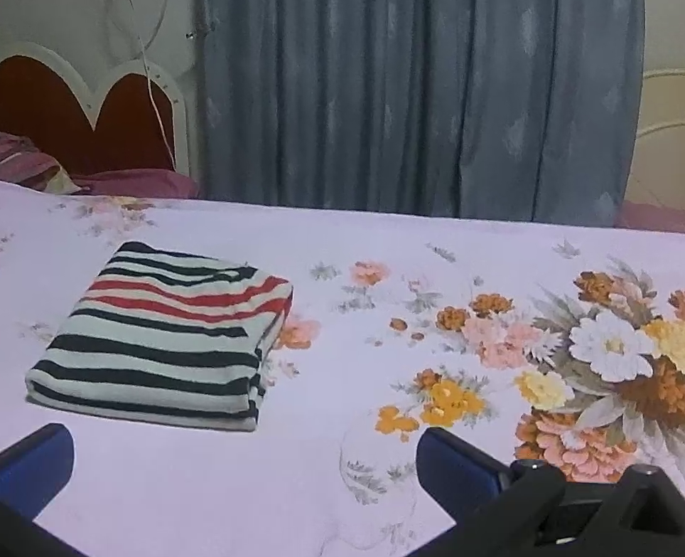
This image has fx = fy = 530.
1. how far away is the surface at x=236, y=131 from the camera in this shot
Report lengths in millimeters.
1829 millimeters or so.
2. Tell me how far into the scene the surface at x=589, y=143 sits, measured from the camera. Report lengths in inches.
Approximately 66.0 inches.
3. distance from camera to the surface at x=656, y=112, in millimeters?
The depth is 1770 millimeters.
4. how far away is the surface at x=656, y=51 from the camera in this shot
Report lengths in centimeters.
Somewhere near 167.6 centimeters.
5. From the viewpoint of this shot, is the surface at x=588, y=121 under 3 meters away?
Yes
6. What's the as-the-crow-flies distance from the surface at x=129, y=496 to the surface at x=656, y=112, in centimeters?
They're about 217.0 centimeters apart.
